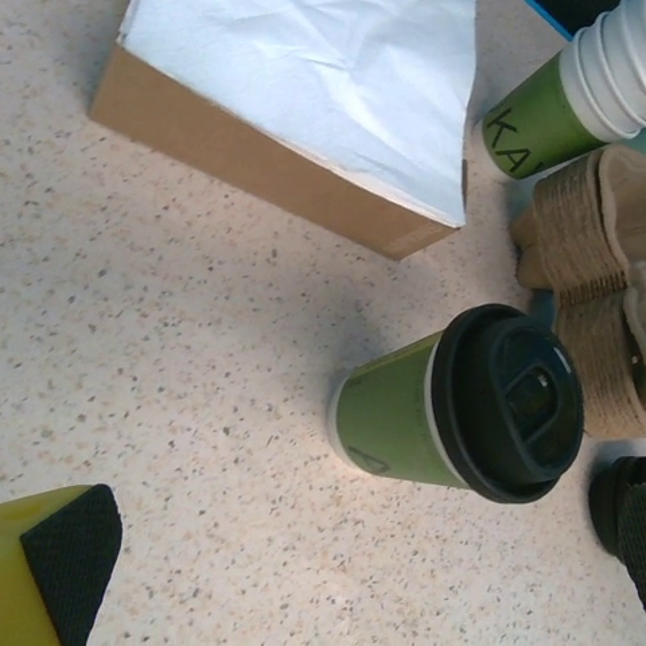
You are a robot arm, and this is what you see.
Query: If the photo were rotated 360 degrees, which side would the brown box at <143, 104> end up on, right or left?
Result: left
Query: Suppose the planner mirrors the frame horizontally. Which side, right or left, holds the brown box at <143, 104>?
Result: right
